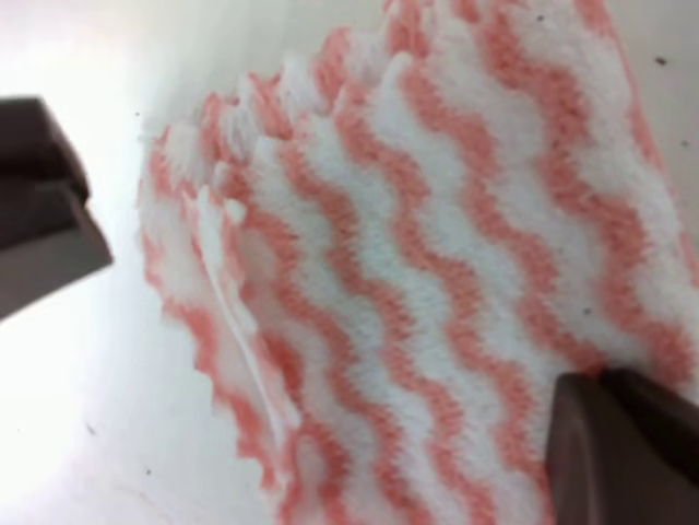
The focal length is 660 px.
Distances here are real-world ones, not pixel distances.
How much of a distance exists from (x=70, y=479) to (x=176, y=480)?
0.040 metres

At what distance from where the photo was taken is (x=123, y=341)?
0.578ft

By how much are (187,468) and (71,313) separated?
52mm

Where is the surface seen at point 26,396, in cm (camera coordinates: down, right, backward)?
(3.3, -9.1, -19.7)

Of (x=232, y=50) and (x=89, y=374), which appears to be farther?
(x=89, y=374)

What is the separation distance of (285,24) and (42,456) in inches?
5.79

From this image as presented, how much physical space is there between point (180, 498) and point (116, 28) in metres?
0.120

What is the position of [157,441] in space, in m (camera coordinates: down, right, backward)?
(0.043, -0.048, -0.181)

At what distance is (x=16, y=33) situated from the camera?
162 mm

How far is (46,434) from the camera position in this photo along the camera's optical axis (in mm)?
198

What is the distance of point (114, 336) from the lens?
0.177 metres

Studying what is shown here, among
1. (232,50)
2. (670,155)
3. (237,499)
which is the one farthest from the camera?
(237,499)

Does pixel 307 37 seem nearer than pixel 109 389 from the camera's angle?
Yes

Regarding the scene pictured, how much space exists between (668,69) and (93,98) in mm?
122

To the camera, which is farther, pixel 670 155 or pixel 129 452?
pixel 129 452

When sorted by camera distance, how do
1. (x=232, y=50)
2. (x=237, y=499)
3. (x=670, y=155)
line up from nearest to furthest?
1. (x=670, y=155)
2. (x=232, y=50)
3. (x=237, y=499)

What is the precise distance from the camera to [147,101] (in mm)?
152

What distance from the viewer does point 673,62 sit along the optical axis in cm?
10.8

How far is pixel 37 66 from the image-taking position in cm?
16.2

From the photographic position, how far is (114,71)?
0.504 feet

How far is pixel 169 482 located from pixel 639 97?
14.7cm

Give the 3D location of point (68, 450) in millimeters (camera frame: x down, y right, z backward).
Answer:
(49, -79, -196)

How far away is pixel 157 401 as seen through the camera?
0.177 m
